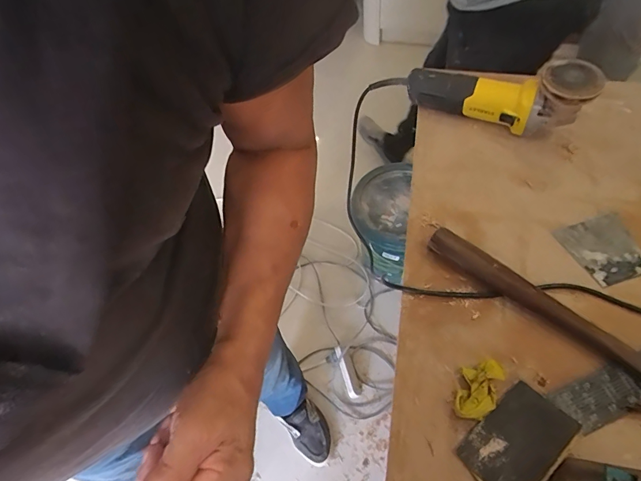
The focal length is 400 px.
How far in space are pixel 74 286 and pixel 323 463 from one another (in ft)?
3.565

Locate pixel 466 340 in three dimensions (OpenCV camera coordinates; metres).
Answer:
(0.177, 0.120, 0.463)

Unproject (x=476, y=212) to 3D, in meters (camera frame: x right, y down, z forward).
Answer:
(0.227, -0.041, 0.558)

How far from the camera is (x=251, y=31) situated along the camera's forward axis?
21.1cm

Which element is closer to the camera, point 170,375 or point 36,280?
point 36,280

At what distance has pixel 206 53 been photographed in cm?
19.8

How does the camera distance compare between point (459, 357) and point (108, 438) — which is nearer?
point (108, 438)

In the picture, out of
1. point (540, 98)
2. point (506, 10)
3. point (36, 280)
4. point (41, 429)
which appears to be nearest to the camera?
point (36, 280)

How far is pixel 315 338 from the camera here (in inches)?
49.52

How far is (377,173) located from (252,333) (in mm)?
981

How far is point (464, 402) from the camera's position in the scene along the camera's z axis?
0.408 m

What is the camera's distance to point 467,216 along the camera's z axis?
1.806ft

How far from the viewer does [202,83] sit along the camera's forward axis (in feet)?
0.666

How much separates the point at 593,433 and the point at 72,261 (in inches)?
19.82

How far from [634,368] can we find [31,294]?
0.531 metres

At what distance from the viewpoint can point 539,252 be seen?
506mm

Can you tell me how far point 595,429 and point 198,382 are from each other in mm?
416

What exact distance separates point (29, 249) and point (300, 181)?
0.791 ft

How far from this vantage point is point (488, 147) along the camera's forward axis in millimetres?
633

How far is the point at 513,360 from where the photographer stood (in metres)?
0.446

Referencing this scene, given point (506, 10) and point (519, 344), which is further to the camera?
point (506, 10)

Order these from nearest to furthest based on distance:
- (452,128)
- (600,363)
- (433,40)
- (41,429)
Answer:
1. (41,429)
2. (600,363)
3. (452,128)
4. (433,40)

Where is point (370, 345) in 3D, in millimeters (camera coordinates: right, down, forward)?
(159, 327, 1227)
